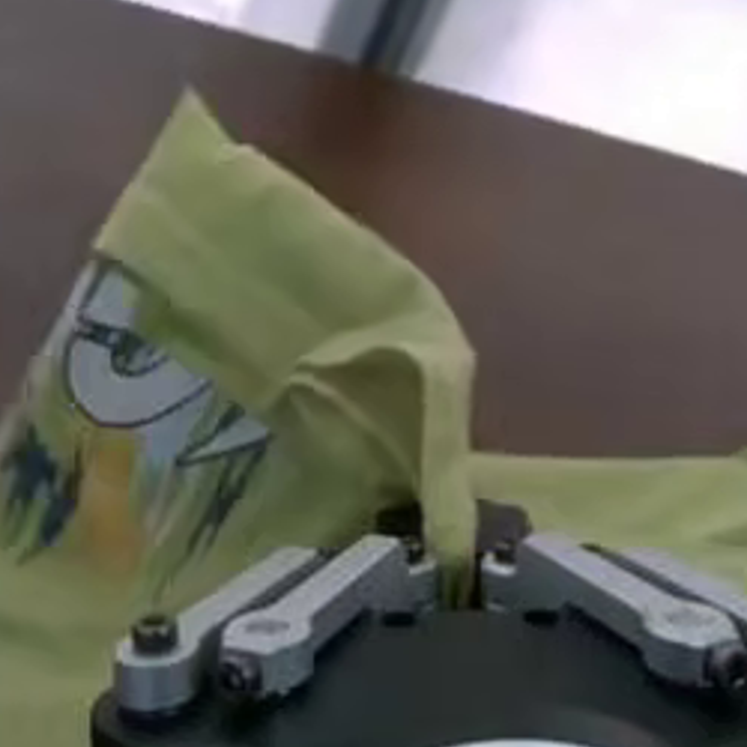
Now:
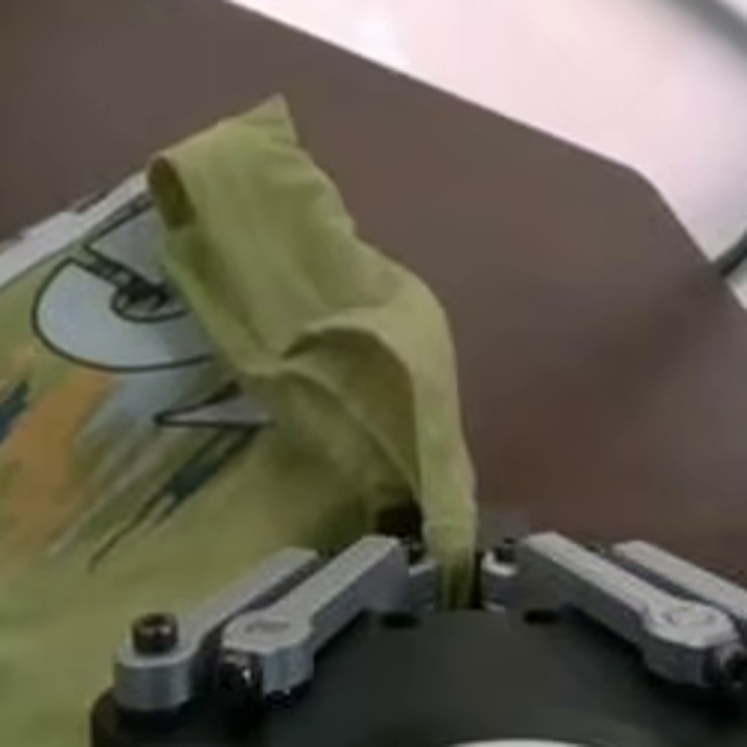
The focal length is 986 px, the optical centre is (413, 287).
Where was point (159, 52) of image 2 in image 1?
[605, 206]
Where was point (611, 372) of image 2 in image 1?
out of view
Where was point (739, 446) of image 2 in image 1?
out of view
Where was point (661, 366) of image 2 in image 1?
out of view
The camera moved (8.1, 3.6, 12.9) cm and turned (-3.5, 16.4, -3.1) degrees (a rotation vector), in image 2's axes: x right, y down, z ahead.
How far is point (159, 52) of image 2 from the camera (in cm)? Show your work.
Match in image 1: (605, 206)
Lens distortion: small
Corrected for the turn = (605, 206) rotated by (3.5, -16.4, 3.1) degrees = (326, 149)
Shift in x = 326 − 159 = 167 px
Pixels from centre = 326 − 413 = -87 px
Depth = (focal length × move right − pixels from centre × move ahead) ÷ shift = (986 × 8.1 − (-87) × 12.9) ÷ 167 = (7986.6 − (-1122.3)) ÷ 167 = 9108.9 ÷ 167 = 54.5 cm
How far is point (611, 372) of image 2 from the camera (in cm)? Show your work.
Match in image 1: out of view, so can't triangulate
Estimated depth ≈ 61.5 cm
